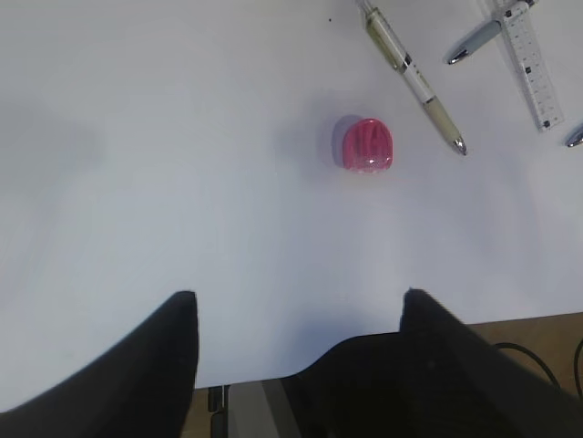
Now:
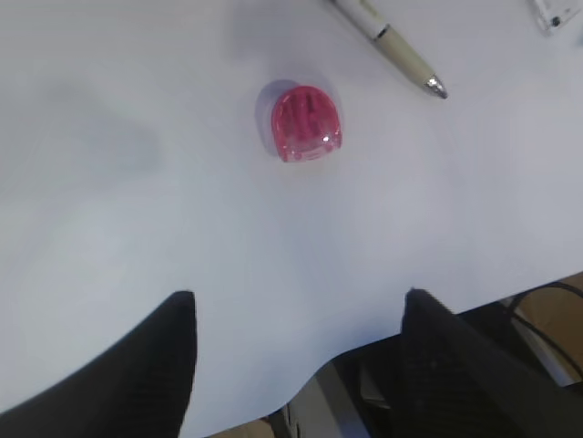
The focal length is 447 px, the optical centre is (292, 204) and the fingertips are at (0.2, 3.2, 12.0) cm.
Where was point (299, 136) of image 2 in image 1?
[362, 153]
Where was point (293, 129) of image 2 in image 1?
[359, 147]
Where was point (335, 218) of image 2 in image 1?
[372, 223]
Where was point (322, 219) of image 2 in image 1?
[362, 221]
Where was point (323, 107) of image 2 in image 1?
[384, 137]
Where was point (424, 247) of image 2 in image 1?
[432, 261]
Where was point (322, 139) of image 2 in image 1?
[378, 158]
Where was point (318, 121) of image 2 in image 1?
[378, 146]
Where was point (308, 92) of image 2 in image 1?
[376, 124]
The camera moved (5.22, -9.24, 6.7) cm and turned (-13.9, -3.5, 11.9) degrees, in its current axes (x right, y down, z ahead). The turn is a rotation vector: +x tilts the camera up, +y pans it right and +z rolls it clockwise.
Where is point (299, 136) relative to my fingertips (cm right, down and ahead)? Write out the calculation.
Match in image 1: (362, 153)
Lens distortion: small
With the camera's turn undone = (362, 153) rotated by (13.9, 3.5, -11.9) degrees = (371, 19)
Shift in y = 19 − 136 = -117 px
Pixels from centre = 19 − 204 = -185 px
Depth = (focal length × move down − pixels from centre × move ahead) / shift = (447 × (-9.24) − (-185) × 6.7) / (-117) = (-4130.28 − (-1239.5)) / (-117) = -2890.78 / (-117) = 24.7 cm
Right of the camera = (x − centre x) × depth / focal length = (299 − 292) × 24.7 / 447 = 0.4 cm
Down from the camera = (y − centre y) × depth / focal length = (136 − 204) × 24.7 / 447 = -3.8 cm
From the fingertips = (right, down, depth) − fingertips = (0.4, -3.8, 24.7) − (0.2, 3.2, 12.0) = (0.2, -7.0, 12.7) cm
Between the fingers? no
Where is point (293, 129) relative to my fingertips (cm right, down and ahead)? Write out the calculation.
Match in image 1: (359, 147)
Lens distortion: small
With the camera's turn undone = (359, 147) rotated by (13.9, 3.5, -11.9) degrees = (367, 13)
Shift in y = 13 − 129 = -116 px
Pixels from centre = 13 − 204 = -191 px
Depth = (focal length × move down − pixels from centre × move ahead) / shift = (447 × (-9.24) − (-191) × 6.7) / (-116) = (-4130.28 − (-1279.7)) / (-116) = -2850.58 / (-116) = 24.6 cm
Right of the camera = (x − centre x) × depth / focal length = (293 − 292) × 24.6 / 447 = 0.1 cm
Down from the camera = (y − centre y) × depth / focal length = (129 − 204) × 24.6 / 447 = -4.1 cm
From the fingertips = (right, down, depth) − fingertips = (0.1, -4.1, 24.6) − (0.2, 3.2, 12.0) = (-0.1, -7.3, 12.6) cm
Between the fingers? no
